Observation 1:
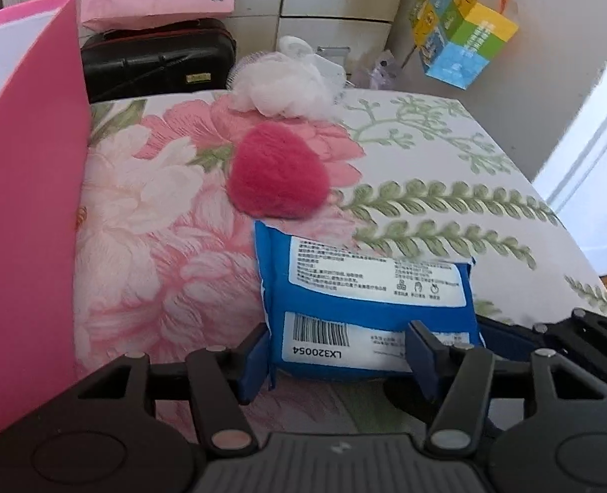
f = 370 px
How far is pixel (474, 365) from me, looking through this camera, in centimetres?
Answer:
8.8 centimeters
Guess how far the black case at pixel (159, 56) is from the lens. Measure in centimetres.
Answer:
60.8 centimeters
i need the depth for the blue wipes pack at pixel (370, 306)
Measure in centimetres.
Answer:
16.0 centimeters
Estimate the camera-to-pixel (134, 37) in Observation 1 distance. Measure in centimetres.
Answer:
61.2 centimeters
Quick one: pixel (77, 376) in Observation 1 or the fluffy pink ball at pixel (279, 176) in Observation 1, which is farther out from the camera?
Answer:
the fluffy pink ball at pixel (279, 176) in Observation 1
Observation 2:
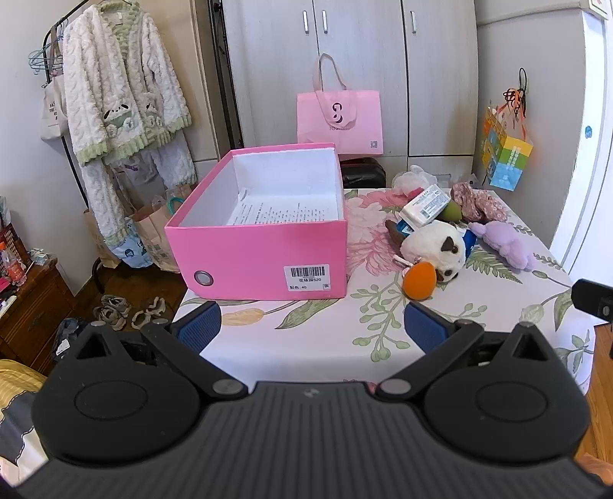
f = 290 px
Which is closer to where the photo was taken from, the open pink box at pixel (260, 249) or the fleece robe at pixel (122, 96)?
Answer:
the open pink box
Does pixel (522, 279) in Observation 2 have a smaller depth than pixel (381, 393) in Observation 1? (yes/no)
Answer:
no
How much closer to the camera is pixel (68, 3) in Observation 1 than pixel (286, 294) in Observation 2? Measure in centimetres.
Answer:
18.3 centimeters
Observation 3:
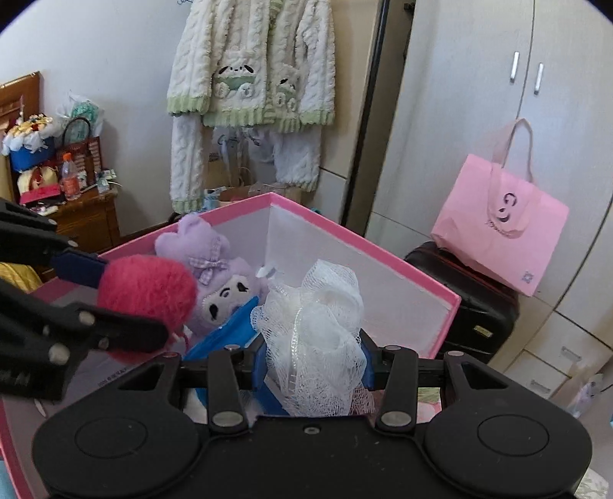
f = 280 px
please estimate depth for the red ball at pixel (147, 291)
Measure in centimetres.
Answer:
12.1 centimeters
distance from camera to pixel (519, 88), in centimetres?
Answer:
47.5 centimeters
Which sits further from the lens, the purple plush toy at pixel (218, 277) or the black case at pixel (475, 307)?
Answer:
the black case
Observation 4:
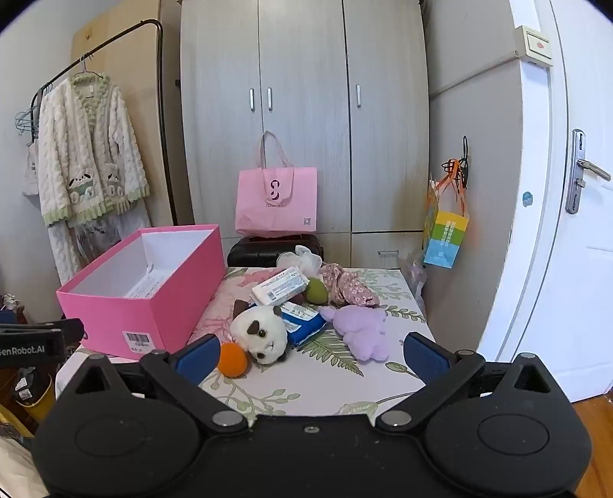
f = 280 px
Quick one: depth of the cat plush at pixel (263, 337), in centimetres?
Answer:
32.9 centimeters
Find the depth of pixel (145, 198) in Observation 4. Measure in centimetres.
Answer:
125.9 centimeters
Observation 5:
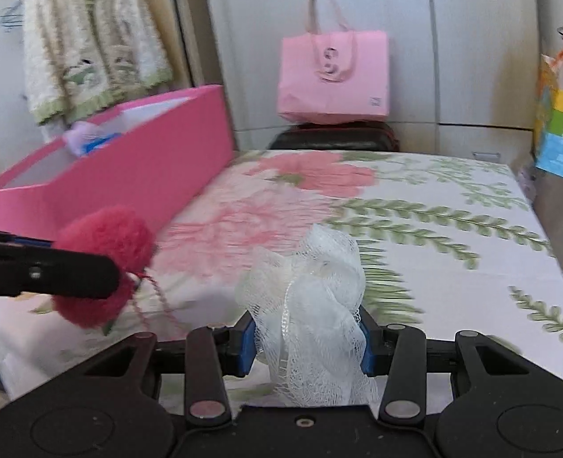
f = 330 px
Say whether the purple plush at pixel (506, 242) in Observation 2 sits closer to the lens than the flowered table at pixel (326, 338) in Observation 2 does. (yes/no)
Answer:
no
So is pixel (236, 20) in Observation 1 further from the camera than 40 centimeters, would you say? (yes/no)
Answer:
yes
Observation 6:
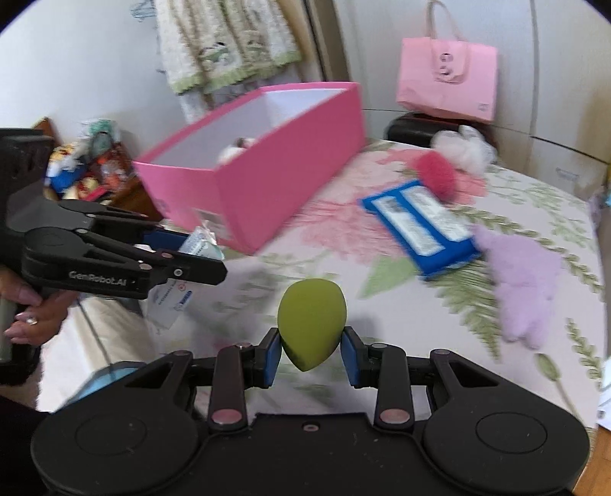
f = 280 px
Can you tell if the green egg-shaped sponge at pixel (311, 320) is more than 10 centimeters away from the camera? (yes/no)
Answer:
yes
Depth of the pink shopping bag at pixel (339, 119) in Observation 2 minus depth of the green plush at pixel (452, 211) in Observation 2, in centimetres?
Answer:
55.0 centimeters
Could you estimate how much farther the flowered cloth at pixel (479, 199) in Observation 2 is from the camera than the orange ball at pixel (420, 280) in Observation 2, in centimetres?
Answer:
9.5 centimeters
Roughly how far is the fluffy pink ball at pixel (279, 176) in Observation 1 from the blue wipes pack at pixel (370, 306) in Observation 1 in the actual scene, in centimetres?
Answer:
8.7 centimeters
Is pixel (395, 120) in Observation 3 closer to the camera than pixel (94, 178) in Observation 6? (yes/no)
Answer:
yes
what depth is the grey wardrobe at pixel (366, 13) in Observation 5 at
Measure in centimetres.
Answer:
80.7 centimeters
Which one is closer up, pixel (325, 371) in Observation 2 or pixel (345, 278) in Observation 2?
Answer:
pixel (325, 371) in Observation 2
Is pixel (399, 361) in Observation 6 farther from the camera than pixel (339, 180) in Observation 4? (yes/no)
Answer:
no
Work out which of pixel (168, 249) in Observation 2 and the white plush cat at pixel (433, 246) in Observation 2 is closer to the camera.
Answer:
the white plush cat at pixel (433, 246) in Observation 2
